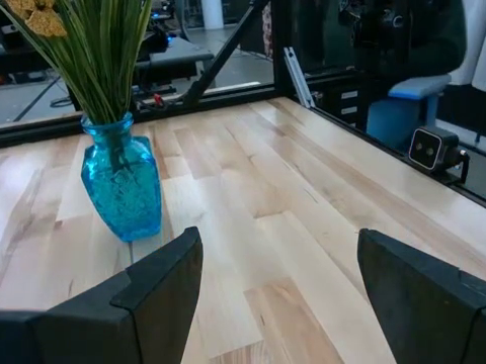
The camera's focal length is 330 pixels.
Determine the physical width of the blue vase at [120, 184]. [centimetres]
It measures about 6.9 cm.

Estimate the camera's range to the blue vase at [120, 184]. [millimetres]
Somewhere near 310 mm.

